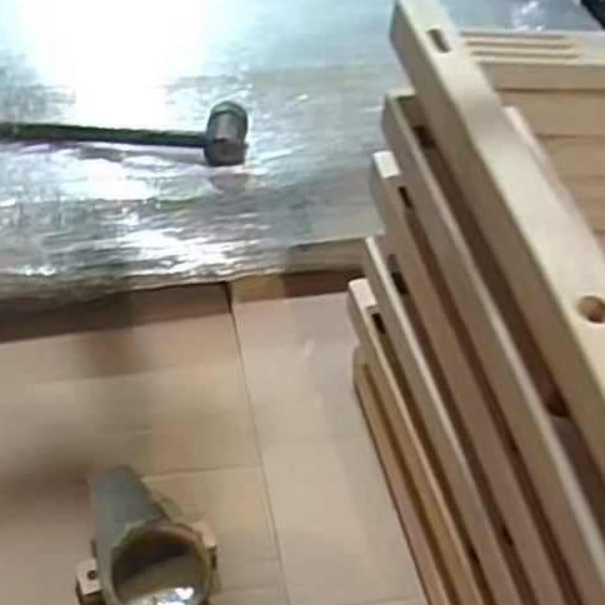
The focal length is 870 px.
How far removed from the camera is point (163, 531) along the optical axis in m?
0.669

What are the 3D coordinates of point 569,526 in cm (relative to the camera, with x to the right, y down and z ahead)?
(14.1, 11.8, 44.9)

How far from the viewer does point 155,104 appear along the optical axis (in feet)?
3.810

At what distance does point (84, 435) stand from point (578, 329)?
539 millimetres

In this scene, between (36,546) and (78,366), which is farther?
(78,366)

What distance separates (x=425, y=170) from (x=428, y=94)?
0.054 metres

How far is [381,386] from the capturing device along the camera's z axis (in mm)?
767

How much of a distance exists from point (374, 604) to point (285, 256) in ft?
1.365

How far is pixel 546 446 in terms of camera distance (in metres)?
0.467

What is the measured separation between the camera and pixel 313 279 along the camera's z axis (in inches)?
38.31

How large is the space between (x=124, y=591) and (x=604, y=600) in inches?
14.76

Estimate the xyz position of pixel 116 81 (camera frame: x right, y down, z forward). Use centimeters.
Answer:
(-25.3, -30.0, 120.9)

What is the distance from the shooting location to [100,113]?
3.726 ft

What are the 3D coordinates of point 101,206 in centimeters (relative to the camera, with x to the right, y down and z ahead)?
(-22.3, -10.6, 97.7)

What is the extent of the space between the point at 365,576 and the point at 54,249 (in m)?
0.478

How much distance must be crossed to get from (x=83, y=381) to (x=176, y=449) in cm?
13.8

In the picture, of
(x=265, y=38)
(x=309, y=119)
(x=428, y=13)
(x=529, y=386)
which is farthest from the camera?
(x=265, y=38)

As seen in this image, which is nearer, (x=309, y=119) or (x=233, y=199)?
(x=233, y=199)

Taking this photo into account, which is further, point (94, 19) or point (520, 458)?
point (94, 19)

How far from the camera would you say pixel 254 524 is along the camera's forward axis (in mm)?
750

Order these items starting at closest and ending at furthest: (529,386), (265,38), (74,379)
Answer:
(529,386) < (74,379) < (265,38)

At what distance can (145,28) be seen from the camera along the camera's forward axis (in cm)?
135.4

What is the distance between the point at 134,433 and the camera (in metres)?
0.832
